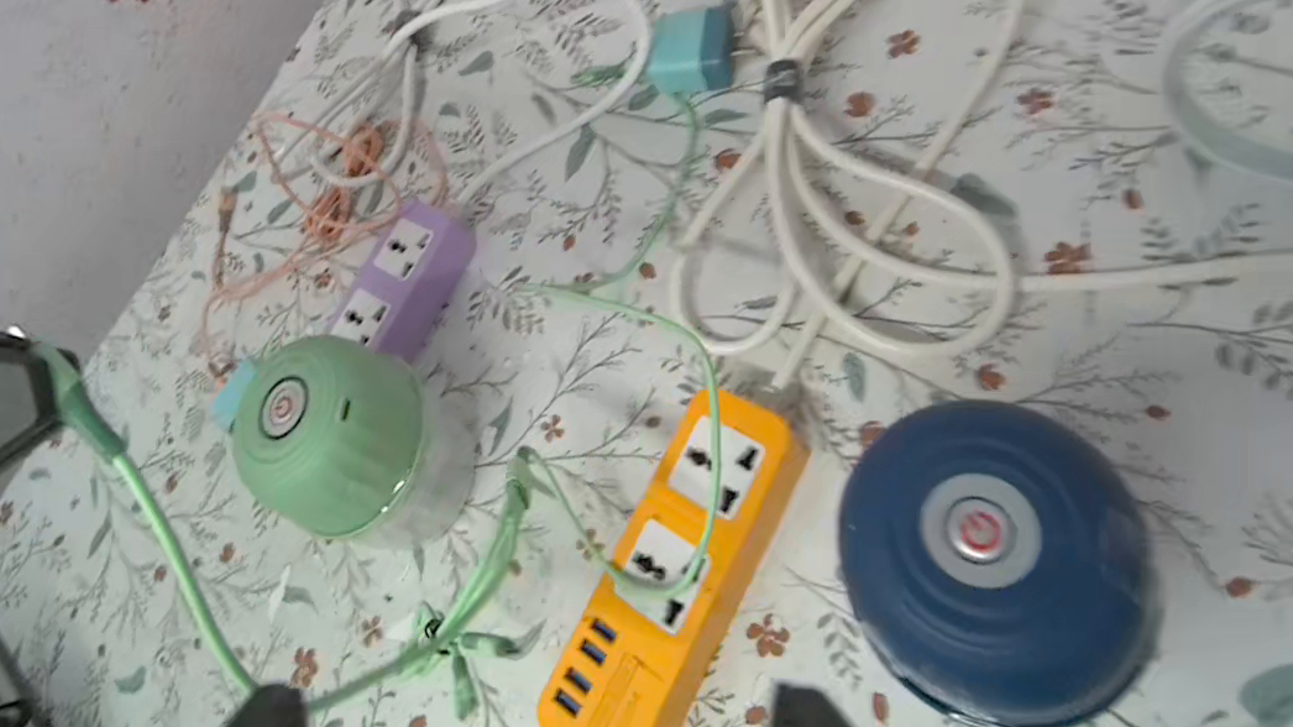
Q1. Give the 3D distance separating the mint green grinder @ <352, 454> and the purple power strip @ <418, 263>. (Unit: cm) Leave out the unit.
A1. 15.4

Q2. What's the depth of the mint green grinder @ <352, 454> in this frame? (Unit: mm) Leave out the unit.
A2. 380

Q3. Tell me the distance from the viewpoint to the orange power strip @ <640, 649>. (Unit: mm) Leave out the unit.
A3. 349

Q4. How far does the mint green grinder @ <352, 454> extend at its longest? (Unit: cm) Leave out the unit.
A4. 12.8

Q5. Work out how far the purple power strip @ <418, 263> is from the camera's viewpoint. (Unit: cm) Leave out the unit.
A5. 51.0

